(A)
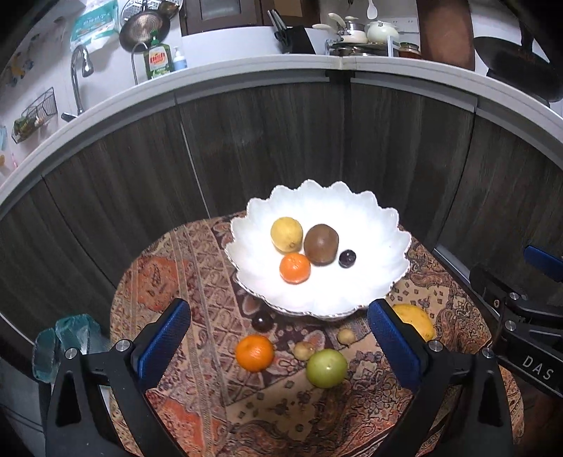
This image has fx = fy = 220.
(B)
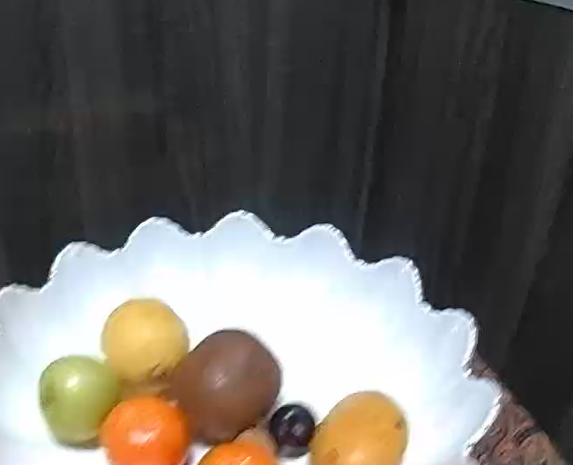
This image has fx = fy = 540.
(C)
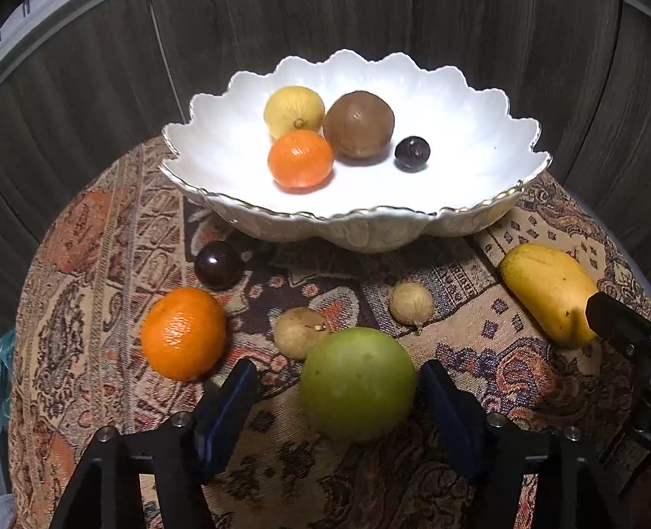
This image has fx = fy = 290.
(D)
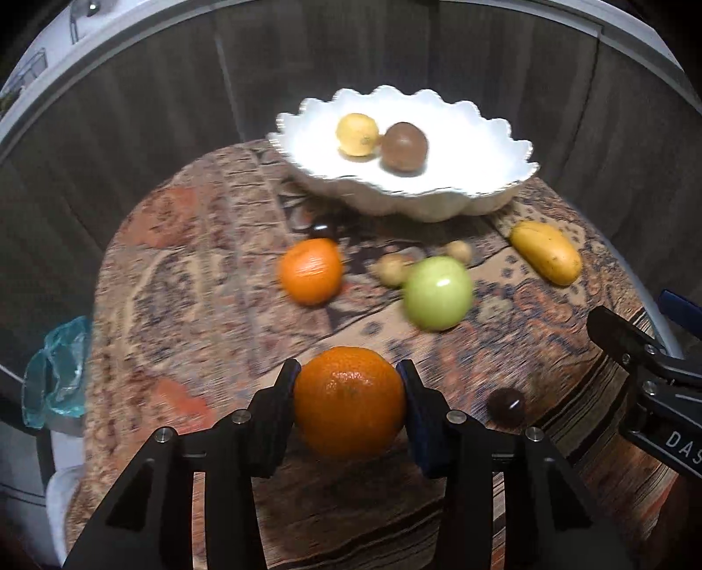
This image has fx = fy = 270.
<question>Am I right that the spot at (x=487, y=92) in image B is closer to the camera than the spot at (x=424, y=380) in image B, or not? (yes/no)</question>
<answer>No</answer>
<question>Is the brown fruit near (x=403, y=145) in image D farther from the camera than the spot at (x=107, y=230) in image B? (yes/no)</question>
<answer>No</answer>
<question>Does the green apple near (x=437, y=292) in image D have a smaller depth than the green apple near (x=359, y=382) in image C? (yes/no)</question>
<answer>No</answer>
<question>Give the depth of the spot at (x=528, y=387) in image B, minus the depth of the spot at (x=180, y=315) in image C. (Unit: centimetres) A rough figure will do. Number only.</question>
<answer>33</answer>
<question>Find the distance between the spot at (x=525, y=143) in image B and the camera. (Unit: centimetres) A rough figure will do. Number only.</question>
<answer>43</answer>
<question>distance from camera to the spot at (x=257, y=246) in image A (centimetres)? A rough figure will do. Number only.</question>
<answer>36</answer>
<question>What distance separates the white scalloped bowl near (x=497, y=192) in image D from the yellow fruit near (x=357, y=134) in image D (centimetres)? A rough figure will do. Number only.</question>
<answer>17</answer>
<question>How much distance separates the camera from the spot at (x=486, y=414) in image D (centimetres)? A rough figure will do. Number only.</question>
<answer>14</answer>
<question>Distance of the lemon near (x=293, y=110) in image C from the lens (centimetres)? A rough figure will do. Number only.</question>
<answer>20</answer>
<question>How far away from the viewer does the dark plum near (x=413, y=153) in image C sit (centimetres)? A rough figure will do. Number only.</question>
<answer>20</answer>
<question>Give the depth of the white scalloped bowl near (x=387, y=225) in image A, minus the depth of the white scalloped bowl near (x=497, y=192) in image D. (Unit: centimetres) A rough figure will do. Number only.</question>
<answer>16</answer>
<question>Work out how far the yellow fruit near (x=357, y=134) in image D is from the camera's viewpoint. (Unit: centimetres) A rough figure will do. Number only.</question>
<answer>27</answer>
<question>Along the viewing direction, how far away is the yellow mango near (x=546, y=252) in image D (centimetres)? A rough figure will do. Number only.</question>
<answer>18</answer>
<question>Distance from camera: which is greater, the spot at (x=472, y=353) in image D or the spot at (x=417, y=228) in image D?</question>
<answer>spot at (x=417, y=228) in image D</answer>
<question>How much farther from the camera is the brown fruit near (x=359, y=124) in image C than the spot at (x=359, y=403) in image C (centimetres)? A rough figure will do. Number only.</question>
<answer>10</answer>
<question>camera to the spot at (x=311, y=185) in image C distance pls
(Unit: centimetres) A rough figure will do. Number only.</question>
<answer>19</answer>
